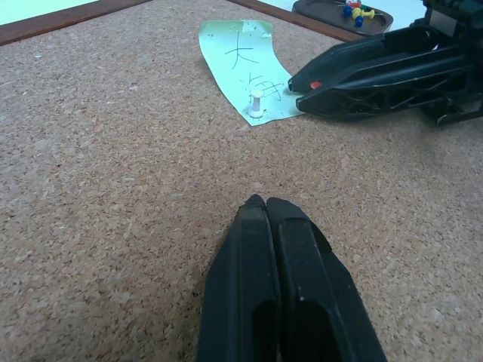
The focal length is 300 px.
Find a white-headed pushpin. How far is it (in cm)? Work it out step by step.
Location: (255, 112)
Edge pixels: (255, 90), (255, 118)
Apparent size = 118 - 90 = 28 px
Actual size ~ 1.3 cm
Distance from the camera = focal length * actual size / apparent size = 300 * 1.3 / 28 = 13.9 cm
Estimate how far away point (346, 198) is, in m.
0.119
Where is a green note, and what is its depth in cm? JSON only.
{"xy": [237, 49], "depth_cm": 17.5}
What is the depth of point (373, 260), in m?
0.101
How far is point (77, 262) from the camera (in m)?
0.086
